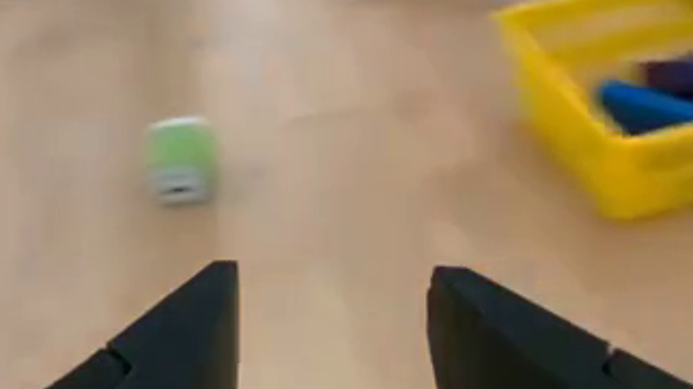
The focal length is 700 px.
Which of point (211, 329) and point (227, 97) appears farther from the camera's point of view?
point (227, 97)

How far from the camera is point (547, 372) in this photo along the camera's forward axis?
0.236 feet

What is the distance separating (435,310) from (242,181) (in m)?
0.27

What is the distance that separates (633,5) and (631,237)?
4.98 inches

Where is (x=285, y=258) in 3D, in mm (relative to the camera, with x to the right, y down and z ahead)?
(-29, 30, 321)

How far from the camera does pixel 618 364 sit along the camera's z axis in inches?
2.93

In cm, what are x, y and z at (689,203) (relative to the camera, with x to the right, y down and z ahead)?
(14.6, 0.3, 31.9)

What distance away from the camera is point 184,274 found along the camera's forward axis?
0.32 meters

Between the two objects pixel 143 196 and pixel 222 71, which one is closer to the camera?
pixel 143 196

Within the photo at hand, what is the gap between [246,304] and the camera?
11.97 inches

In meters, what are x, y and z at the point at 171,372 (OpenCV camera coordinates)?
(-0.017, 0.018, 0.068)

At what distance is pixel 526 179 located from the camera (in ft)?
1.14

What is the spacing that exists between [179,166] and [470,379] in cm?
27.0

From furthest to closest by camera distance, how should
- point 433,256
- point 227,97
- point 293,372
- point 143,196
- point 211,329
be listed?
1. point 227,97
2. point 143,196
3. point 433,256
4. point 293,372
5. point 211,329

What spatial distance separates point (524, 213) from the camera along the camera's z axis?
331 mm

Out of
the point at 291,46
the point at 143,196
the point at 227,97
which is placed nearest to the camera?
the point at 143,196

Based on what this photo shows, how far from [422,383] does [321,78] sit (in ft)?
0.71

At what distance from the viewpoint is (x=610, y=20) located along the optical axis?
1.204 ft

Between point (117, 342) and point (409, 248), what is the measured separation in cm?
25.4

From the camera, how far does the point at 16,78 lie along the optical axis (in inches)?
18.12

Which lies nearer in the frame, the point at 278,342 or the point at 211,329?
the point at 211,329

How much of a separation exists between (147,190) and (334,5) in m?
0.21

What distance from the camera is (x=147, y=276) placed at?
319 millimetres
